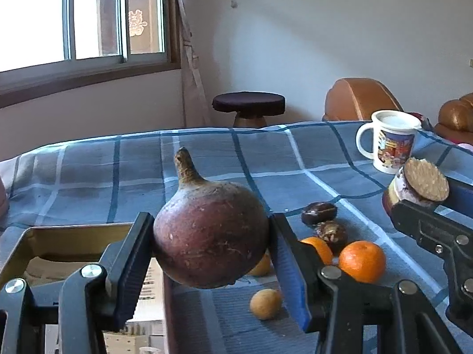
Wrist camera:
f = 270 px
Operator: I'd like to know the width of the big purple-brown fruit seen at 212,229.
[a] 9.4 cm [b] 2.0 cm [c] 20.3 cm [d] 4.3 cm
Robot: [d] 4.3 cm
Operator: What's the z-distance of the big purple-brown fruit seen at 212,229 from the camera?
[a] 13.9 cm [b] 9.2 cm
Robot: [b] 9.2 cm
